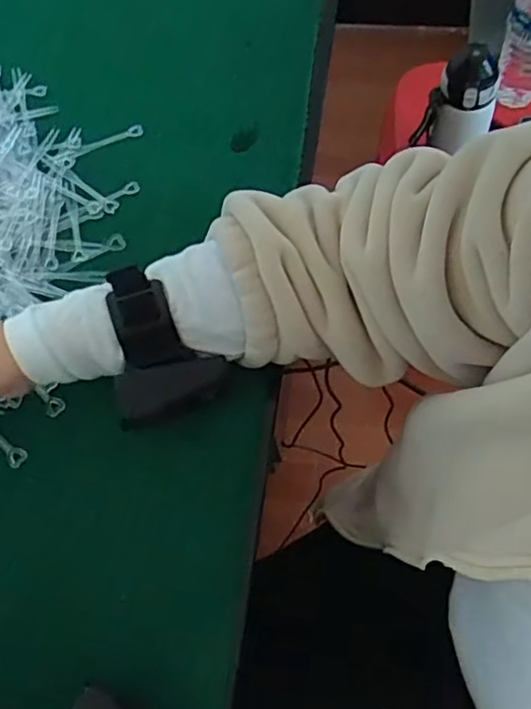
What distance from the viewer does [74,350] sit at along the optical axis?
1.288ft

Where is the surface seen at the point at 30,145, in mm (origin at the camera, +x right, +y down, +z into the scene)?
(-196, -175, 541)

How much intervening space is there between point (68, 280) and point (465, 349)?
0.292m

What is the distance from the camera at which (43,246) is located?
497mm

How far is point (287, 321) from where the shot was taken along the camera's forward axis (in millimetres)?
396

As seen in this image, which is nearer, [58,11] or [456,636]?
[456,636]

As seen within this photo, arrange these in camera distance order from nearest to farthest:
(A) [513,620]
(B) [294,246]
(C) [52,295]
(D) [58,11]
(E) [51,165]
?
1. (A) [513,620]
2. (B) [294,246]
3. (C) [52,295]
4. (E) [51,165]
5. (D) [58,11]

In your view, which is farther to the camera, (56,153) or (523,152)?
(56,153)

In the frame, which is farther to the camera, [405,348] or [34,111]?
[34,111]

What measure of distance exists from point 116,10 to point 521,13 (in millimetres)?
505

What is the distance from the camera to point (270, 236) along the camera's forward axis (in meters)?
0.384

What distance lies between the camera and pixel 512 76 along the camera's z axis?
0.829 metres

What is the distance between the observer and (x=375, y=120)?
1.560m

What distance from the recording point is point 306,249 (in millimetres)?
384

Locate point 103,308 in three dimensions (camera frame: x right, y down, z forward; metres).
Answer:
(-0.098, -0.028, 0.393)

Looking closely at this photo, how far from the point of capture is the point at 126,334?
1.292 feet

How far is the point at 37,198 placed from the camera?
0.512 meters

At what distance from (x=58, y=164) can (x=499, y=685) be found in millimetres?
481

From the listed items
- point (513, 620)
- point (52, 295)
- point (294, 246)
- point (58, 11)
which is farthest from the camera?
point (58, 11)

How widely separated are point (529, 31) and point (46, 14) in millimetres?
613

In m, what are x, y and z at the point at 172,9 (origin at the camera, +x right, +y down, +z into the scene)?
(-0.114, -0.423, 0.782)

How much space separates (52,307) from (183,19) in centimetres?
56.2

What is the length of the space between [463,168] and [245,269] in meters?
0.138
